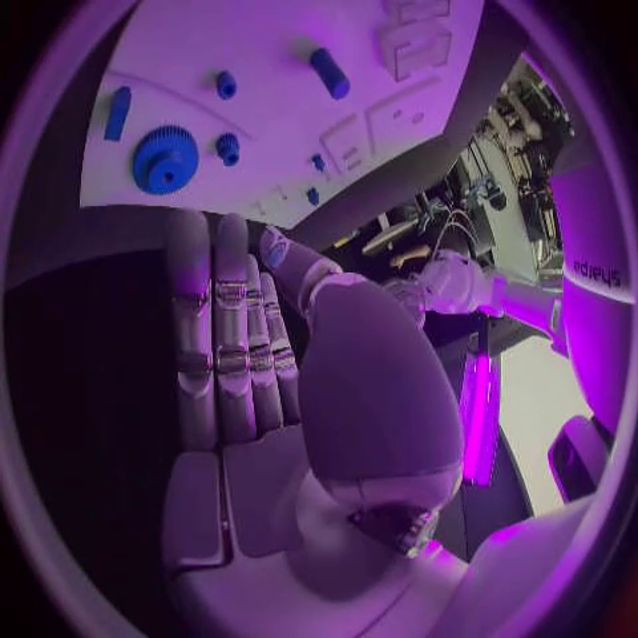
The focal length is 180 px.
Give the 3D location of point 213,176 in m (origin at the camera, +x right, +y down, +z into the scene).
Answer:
(-0.115, -0.132, 0.163)

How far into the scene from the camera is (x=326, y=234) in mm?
631

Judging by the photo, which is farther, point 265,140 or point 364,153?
point 364,153

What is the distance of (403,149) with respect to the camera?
264mm

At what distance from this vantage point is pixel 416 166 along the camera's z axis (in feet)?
1.168

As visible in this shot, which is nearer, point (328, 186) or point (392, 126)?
point (392, 126)

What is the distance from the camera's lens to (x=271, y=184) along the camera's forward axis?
23.7cm

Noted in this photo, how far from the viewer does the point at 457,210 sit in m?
0.541

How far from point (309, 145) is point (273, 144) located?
54mm

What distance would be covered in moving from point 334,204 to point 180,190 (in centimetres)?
34.6

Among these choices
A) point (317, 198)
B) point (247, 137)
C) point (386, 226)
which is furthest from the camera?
point (386, 226)

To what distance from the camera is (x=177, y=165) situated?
0.346 ft

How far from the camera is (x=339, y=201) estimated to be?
40.4 centimetres

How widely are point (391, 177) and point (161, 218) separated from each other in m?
0.482

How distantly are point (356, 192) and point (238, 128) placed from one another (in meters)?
0.338

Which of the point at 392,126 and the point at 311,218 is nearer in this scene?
the point at 392,126

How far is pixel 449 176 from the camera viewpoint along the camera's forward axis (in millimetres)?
502

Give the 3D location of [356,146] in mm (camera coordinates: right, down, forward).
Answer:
(66, -211, 222)

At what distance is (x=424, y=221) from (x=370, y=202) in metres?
1.101

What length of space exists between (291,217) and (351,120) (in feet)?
0.742

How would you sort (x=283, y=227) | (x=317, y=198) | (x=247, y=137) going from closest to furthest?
(x=247, y=137) < (x=317, y=198) < (x=283, y=227)

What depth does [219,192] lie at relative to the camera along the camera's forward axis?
19.4cm

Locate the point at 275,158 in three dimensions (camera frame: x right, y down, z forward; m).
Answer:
(-0.048, -0.165, 0.193)
